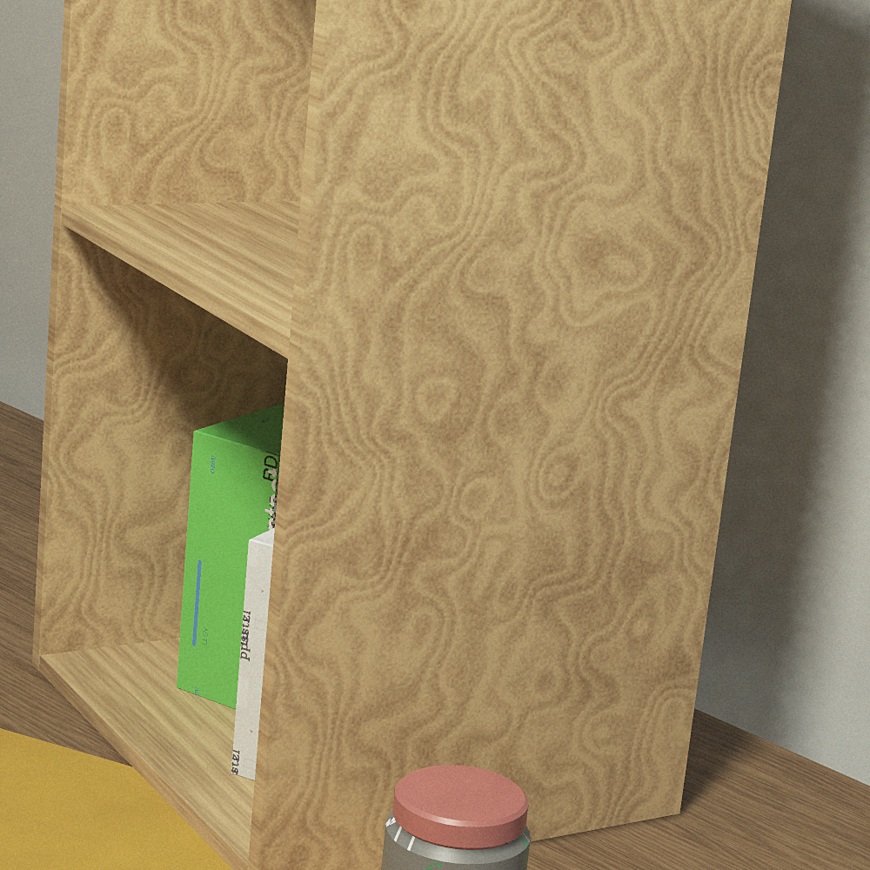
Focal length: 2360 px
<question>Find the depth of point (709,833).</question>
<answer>Approximately 1.39 m.</answer>
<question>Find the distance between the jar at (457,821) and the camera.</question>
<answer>Approximately 1.12 m.</answer>
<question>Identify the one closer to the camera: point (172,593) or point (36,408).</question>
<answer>Point (172,593).</answer>
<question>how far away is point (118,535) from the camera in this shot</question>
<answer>Approximately 1.52 m.</answer>
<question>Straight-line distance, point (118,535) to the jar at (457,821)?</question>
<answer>Approximately 0.47 m.</answer>
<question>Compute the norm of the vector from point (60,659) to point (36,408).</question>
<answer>Approximately 0.70 m.</answer>
